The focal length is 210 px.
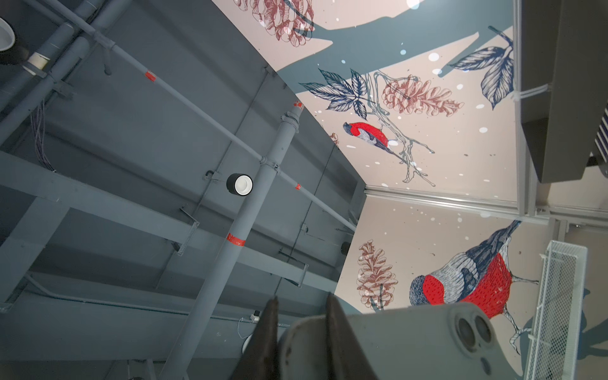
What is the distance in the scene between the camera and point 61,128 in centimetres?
173.3

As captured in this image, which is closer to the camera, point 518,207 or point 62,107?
point 518,207

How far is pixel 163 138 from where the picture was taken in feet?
7.122

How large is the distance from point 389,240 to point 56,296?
2141mm

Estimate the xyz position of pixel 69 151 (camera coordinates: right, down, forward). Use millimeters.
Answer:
(-1940, -277, 1777)

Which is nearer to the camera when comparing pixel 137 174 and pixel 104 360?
pixel 104 360

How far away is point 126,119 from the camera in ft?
6.477

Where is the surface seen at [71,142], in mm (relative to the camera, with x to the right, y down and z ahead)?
(-1921, -345, 1770)

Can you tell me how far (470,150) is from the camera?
55.0cm

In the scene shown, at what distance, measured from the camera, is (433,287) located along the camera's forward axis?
0.699 meters

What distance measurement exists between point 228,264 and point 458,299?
5.288 feet

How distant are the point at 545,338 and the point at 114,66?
292.6 cm

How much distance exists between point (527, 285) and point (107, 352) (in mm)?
2522

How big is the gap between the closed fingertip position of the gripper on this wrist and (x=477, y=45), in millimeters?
472

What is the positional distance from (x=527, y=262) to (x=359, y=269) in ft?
1.646

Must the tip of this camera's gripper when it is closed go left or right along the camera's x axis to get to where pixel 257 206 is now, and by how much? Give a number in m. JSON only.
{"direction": "left", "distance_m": 0.404}

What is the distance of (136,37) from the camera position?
1.938 meters

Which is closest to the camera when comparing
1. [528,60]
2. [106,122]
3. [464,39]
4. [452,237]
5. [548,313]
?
[528,60]

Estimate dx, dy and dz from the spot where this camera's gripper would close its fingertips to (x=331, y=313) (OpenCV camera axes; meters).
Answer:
(0.011, -0.006, -0.013)

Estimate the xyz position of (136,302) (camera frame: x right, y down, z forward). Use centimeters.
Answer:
(-140.1, 90.5, 179.6)

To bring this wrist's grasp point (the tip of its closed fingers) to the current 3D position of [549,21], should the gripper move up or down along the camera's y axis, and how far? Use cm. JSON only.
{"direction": "up", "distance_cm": 23.0}

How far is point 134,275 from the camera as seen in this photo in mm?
2069

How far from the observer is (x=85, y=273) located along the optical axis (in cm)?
184.3

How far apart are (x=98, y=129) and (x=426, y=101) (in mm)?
2500

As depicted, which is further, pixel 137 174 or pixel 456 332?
pixel 137 174

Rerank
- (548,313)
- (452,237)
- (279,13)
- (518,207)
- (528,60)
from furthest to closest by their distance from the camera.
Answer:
(452,237) > (518,207) > (548,313) > (279,13) > (528,60)

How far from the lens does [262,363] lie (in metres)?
0.062
